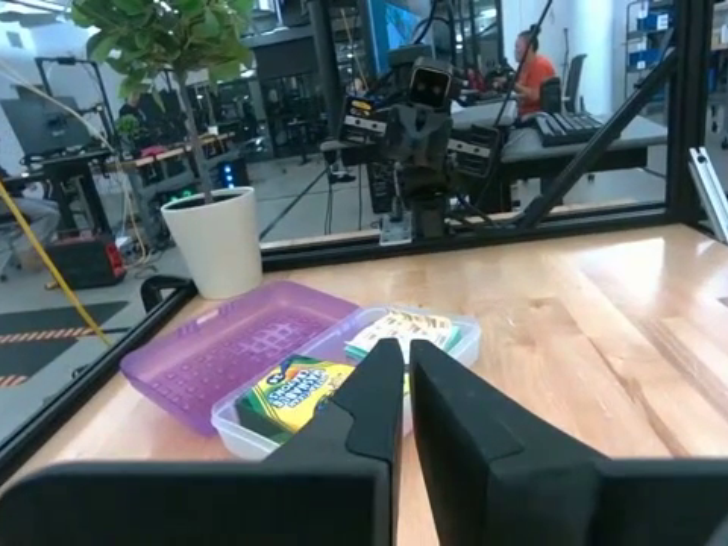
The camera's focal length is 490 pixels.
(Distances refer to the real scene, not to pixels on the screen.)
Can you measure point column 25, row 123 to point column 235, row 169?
1.84m.
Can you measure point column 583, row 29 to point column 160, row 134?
4.38m.
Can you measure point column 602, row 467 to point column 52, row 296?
4.54m.
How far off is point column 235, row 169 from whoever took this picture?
5.10m.
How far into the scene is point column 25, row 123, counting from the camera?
4.09m.
